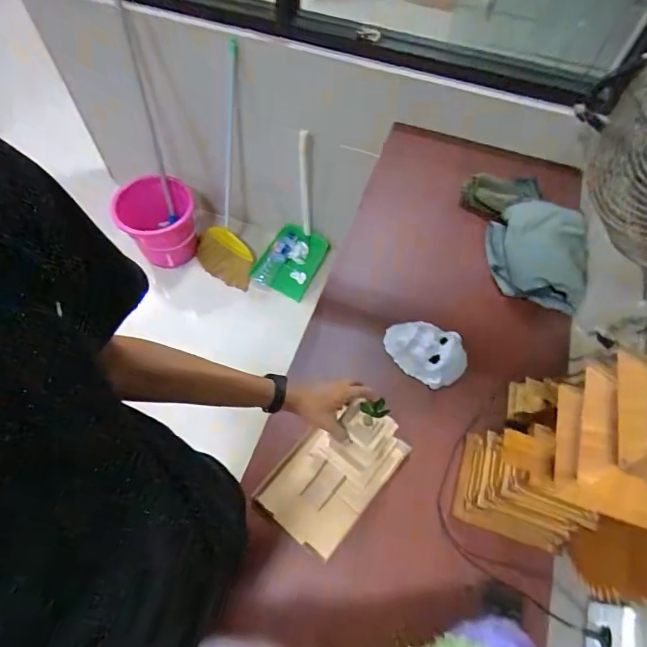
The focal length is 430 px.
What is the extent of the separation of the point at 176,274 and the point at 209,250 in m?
0.28

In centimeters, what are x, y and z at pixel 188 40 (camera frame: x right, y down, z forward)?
(-42.4, -88.5, 133.9)

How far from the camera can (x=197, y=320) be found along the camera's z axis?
196.7cm

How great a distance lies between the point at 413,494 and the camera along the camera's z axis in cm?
99.7

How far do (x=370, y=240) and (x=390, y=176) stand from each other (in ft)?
0.99

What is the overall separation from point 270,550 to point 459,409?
0.50m

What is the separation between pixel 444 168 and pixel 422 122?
0.500 ft

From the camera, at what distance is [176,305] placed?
6.416 feet

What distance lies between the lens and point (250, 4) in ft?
4.40

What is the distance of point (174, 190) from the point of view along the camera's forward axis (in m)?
1.79

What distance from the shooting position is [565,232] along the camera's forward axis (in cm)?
107.4

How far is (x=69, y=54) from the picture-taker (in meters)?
1.53

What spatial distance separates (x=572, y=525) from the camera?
0.69 meters

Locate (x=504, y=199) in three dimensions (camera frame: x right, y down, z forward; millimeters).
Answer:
(476, -325, 1125)

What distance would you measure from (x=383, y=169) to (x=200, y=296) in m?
1.01

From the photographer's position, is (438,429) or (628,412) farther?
(438,429)

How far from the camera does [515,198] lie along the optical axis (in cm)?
110.5

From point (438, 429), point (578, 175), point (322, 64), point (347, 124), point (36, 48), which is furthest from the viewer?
point (36, 48)

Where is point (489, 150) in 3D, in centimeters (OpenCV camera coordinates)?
(49.1, -50.9, 126.3)

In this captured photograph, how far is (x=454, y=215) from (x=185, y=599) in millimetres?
1151

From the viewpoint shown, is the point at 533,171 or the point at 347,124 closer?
the point at 533,171

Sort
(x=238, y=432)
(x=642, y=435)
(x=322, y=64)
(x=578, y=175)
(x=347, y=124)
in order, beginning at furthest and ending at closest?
(x=347, y=124), (x=322, y=64), (x=578, y=175), (x=238, y=432), (x=642, y=435)

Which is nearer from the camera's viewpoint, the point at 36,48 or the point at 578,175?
the point at 578,175
